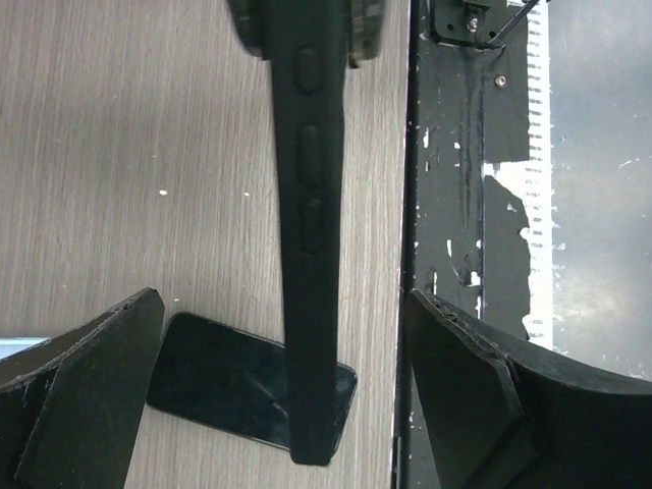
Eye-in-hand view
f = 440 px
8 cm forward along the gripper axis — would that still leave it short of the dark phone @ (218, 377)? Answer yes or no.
No
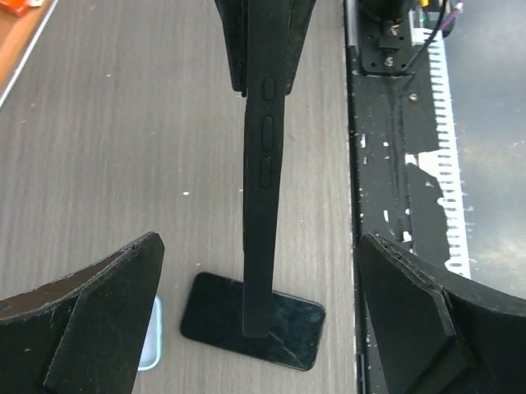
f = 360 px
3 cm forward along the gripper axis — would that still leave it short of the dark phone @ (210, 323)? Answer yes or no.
Yes
